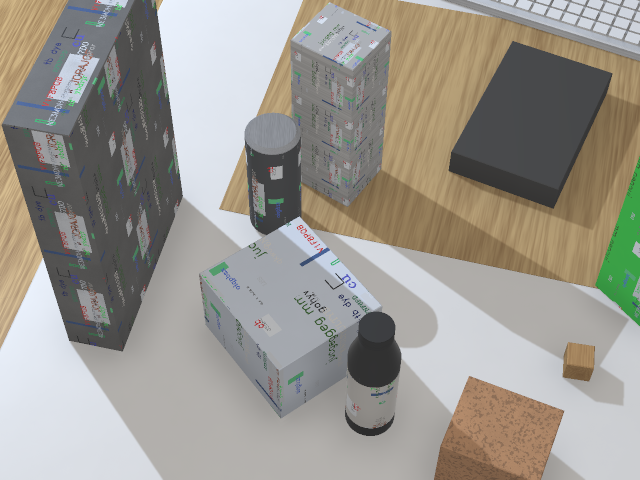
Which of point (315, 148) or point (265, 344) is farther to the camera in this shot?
point (315, 148)

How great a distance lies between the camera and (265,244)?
1.058 m

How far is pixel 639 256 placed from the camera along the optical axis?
105.2 centimetres

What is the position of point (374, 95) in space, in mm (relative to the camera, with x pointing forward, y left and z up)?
(1109, -53, 140)

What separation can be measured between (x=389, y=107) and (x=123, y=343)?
411 millimetres

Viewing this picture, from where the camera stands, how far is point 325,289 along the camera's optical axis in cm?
102.8

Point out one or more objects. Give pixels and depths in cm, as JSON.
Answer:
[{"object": "can", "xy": [273, 171], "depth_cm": 108.5}]

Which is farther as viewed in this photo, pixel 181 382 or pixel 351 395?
pixel 181 382

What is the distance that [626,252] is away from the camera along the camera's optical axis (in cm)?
106.6

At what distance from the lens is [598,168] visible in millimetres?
1229

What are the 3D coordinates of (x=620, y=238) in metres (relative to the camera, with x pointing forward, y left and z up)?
(1.063, -0.278, 0.001)

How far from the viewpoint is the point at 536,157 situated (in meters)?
1.195

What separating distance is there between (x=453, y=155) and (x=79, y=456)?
48.7cm

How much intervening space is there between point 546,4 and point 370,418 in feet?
1.985

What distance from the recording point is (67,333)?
108.3cm

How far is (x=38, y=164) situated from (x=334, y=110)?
0.320 metres

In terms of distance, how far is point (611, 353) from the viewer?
109.0 cm

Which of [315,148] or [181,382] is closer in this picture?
[181,382]
